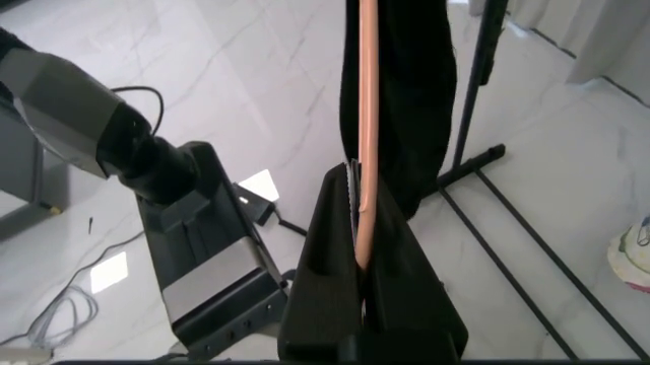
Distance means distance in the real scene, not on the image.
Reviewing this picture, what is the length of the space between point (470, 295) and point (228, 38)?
1820 millimetres

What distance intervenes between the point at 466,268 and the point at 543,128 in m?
0.61

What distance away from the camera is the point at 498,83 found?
1.32m

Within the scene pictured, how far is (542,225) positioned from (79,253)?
5.905ft

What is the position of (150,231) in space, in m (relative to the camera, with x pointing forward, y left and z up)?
(0.492, 0.258, -0.074)

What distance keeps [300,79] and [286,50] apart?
0.818 ft

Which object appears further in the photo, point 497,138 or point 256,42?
point 256,42

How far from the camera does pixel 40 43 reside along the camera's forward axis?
255.4cm

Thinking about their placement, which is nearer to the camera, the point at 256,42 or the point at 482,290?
the point at 482,290

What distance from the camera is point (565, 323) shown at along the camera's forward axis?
892 millimetres

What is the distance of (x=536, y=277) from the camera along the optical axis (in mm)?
964

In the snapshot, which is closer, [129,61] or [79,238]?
[79,238]

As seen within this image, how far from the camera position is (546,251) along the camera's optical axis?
38.67 inches

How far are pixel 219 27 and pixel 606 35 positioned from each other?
188.2cm

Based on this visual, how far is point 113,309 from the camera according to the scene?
123.4 centimetres

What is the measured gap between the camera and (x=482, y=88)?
1.33 metres

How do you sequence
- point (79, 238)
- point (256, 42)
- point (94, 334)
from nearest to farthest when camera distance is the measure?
point (94, 334) < point (79, 238) < point (256, 42)

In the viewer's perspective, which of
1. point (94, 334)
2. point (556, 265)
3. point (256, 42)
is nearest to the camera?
point (556, 265)

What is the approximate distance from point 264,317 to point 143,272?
3.507 feet

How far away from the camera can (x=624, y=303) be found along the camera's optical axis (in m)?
0.88

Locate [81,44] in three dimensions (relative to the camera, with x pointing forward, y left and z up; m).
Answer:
(2.375, 1.762, 1.020)

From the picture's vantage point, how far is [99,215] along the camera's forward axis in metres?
1.48

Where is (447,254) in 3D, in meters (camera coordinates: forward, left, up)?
(1.056, -0.403, -0.233)
